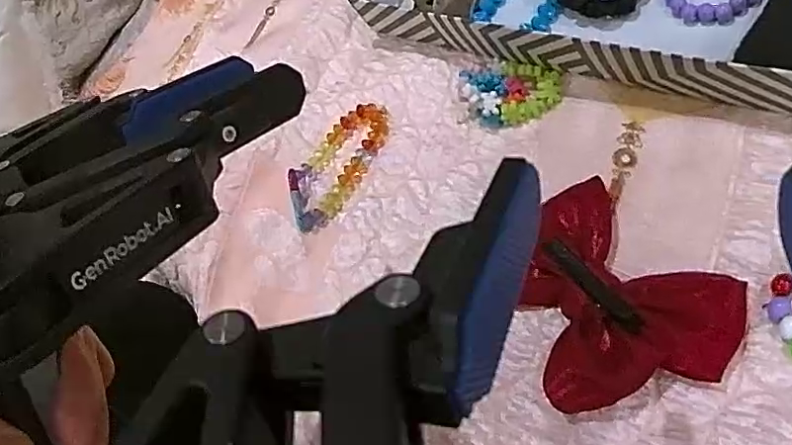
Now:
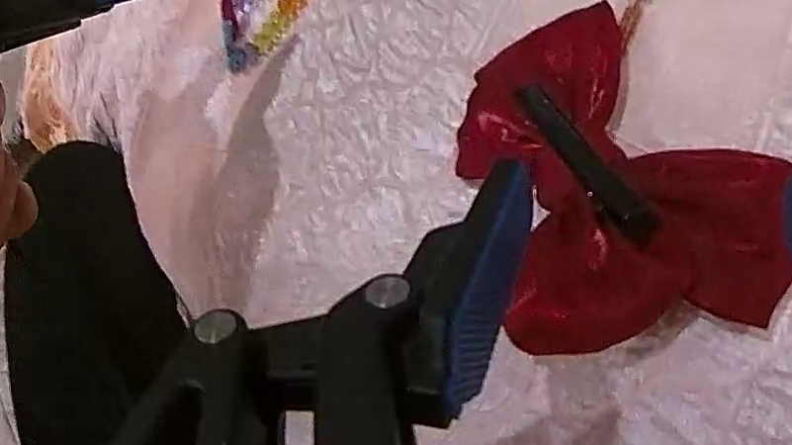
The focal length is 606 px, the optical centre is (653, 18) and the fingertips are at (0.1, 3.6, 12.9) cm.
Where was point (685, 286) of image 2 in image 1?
[665, 360]
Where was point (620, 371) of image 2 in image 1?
[626, 421]
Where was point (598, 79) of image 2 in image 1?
[597, 231]
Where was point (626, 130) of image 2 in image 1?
[619, 265]
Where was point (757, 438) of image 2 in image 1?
out of view
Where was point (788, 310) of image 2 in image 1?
[735, 371]
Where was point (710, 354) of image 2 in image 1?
[687, 405]
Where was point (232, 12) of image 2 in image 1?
[297, 183]
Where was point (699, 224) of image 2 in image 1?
[672, 320]
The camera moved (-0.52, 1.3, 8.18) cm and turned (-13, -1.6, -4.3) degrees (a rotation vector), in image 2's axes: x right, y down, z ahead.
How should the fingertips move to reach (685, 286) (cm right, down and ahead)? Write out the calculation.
Same point in image 1: (665, 360)
Lens distortion: too large to triangulate
Depth by eye: about 12.7 cm
Right of the camera: about 0.7 cm
Down from the camera: about 6.0 cm
Offset = (right, down, depth) - fingertips = (0.7, 6.0, 12.7) - (0.1, 3.6, 12.9) = (0.6, 2.4, -0.2) cm
Between the fingers? no
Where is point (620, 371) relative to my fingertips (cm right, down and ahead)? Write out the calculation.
Same point in image 1: (626, 421)
Lens distortion: too large to triangulate
Depth by eye: about 13.3 cm
Right of the camera: about -0.8 cm
Down from the camera: about 8.8 cm
Offset = (right, down, depth) - fingertips = (-0.8, 8.8, 13.3) - (0.1, 3.6, 12.9) = (-0.9, 5.2, 0.4) cm
Between the fingers? no
